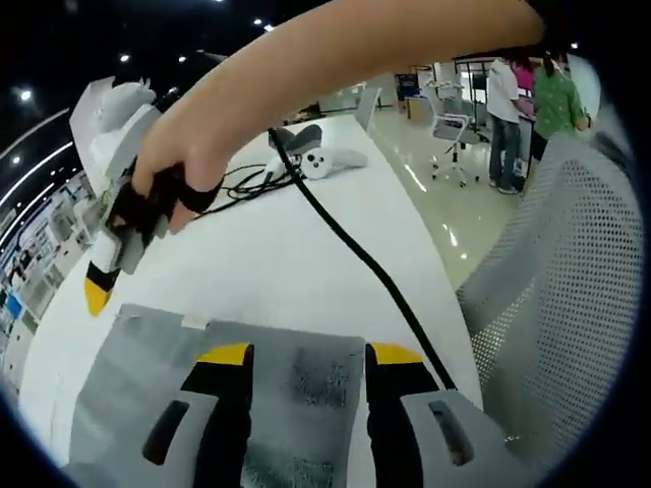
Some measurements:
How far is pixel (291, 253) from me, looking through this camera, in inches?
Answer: The camera is 10.0 inches from pixel (291, 253).
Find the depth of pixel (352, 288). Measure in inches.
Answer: 7.8 inches or so.
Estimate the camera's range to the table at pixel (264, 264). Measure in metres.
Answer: Approximately 0.247 metres.
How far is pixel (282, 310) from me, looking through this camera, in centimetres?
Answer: Maybe 19.2 centimetres.
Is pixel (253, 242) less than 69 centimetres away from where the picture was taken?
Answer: Yes.
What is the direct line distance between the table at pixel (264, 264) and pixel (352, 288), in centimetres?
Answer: Estimated: 10.8 centimetres.
